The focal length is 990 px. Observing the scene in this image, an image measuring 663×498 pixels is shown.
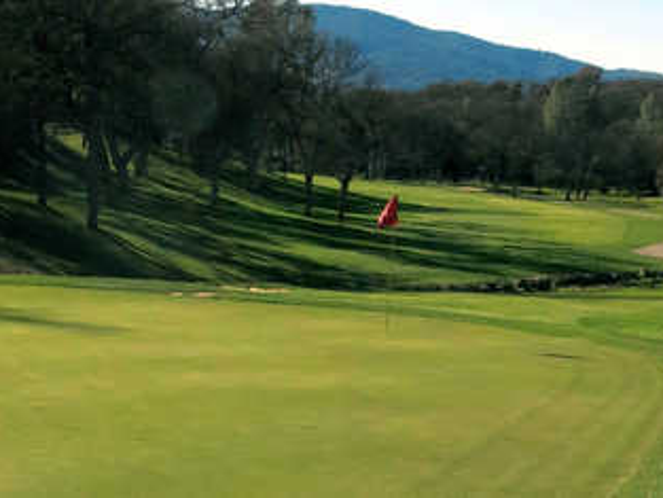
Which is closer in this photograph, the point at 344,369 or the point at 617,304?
the point at 344,369

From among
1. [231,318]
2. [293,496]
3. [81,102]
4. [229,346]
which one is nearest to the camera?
[293,496]

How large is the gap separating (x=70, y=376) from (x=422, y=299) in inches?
856

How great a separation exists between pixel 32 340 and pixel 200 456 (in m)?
7.13

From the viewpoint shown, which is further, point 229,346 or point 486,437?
point 229,346

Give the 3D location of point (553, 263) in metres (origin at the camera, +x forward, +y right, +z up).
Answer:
(55.77, 12.69, -0.85)

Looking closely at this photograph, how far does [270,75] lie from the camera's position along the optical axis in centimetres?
7226

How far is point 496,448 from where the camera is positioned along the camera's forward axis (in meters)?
9.30

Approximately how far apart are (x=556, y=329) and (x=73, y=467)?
43.6ft

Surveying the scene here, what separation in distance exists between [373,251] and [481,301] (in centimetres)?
2532

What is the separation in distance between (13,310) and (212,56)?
50704mm

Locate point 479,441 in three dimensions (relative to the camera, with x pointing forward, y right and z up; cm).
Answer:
(950, 143, -186)

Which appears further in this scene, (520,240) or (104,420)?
(520,240)

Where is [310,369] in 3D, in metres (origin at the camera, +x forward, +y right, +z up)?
(13.24, -0.27, -1.59)

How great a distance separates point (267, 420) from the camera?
10.1 meters

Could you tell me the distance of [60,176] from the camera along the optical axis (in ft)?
241

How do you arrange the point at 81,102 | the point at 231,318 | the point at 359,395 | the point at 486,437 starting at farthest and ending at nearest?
the point at 81,102, the point at 231,318, the point at 359,395, the point at 486,437

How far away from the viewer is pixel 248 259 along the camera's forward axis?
1957 inches

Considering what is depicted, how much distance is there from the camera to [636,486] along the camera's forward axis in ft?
27.2

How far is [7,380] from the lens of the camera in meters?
11.8

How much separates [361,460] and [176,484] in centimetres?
166

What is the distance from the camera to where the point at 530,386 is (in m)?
12.4

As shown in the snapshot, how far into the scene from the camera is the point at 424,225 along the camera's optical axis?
78871mm
